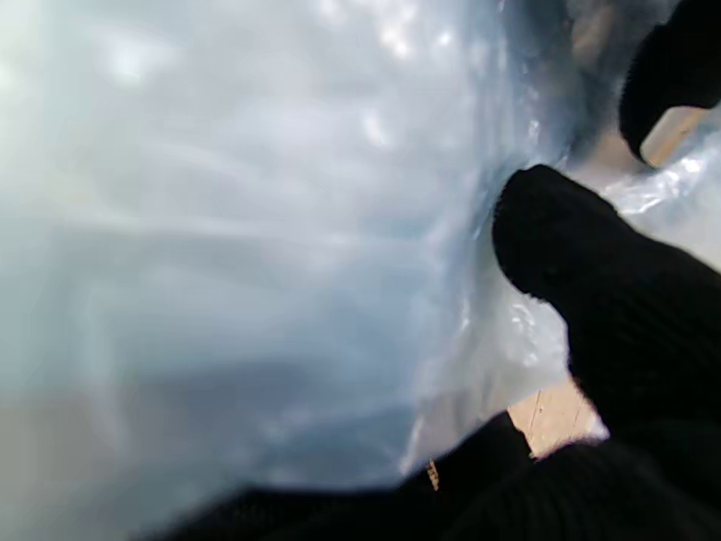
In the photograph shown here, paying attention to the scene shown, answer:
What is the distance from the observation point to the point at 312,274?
0.316 feet

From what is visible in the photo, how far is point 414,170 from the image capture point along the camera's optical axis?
107mm

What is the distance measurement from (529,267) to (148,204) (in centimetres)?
7.6

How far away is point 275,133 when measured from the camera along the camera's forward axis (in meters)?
0.092

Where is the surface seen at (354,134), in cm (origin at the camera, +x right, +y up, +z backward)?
(-0.1, 3.3, -10.0)

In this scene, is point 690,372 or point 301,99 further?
point 301,99

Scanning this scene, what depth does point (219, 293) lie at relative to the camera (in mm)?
87

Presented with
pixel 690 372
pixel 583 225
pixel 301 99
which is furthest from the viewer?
pixel 301 99

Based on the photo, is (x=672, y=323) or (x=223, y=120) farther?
(x=223, y=120)

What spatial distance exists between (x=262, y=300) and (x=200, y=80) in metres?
0.047

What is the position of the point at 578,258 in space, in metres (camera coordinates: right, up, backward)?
(0.038, 0.002, -0.069)

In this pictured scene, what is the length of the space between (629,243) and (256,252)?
0.236 feet

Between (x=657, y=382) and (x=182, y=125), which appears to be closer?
(x=657, y=382)

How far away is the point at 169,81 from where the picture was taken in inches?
3.24

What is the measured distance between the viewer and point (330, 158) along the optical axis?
98 mm

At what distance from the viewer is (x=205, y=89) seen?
8.5cm

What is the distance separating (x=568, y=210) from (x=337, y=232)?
51mm

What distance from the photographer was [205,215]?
8.7 cm

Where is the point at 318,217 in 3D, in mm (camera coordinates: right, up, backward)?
(-10, 12, -97)

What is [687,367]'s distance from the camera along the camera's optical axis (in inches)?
2.05

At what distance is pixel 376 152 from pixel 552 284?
0.176 ft

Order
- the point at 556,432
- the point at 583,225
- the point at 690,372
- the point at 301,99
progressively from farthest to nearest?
the point at 556,432 > the point at 301,99 > the point at 583,225 > the point at 690,372

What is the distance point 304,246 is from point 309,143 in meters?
0.024
